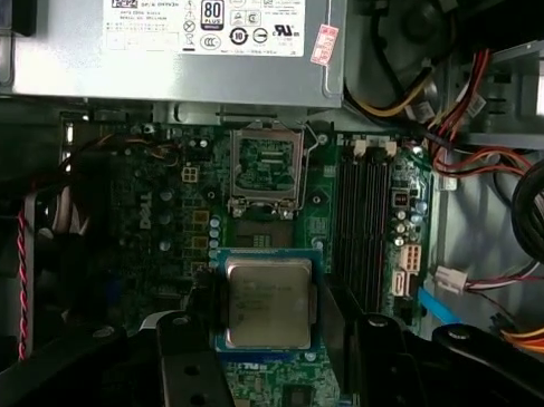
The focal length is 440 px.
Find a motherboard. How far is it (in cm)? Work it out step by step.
Position in the image: (274, 206)
Edge pixels: (115, 264), (425, 264)
Size in the image = 425 - 115 = 310 px
Physical size ≈ 22.1 cm
Distance = focal length · physical size / size in the image = 440 · 22.1 / 310 = 31.4 cm
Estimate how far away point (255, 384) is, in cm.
31.9
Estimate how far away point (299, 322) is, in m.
0.155
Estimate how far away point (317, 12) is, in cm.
17.0
